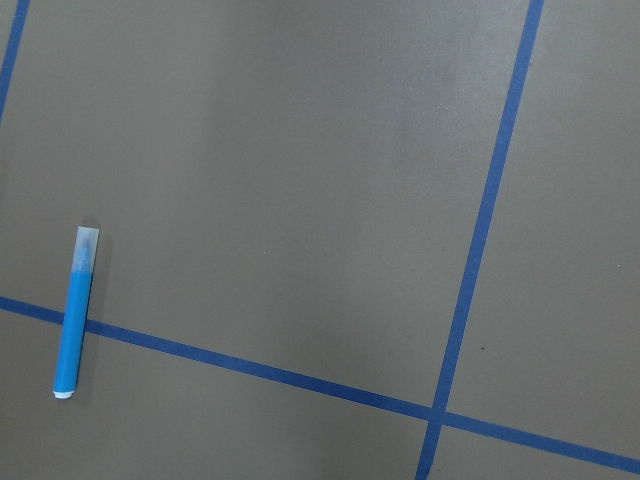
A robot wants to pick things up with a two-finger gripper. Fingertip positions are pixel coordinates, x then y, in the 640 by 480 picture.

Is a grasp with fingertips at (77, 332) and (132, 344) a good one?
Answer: No

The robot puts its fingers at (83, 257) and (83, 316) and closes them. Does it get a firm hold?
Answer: No

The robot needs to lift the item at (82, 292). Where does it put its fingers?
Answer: [[58, 308], [101, 314]]

